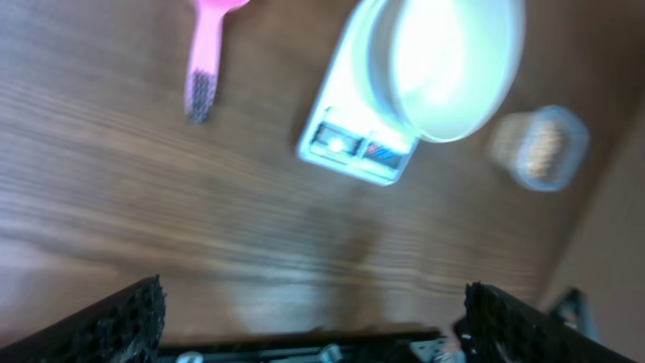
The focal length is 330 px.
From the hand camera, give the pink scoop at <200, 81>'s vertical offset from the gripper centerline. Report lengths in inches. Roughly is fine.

1 in up.

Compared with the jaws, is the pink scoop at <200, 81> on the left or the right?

Left.

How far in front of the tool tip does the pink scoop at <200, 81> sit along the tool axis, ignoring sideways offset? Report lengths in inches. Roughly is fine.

8 in.

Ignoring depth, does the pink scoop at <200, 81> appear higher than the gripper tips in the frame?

Yes.

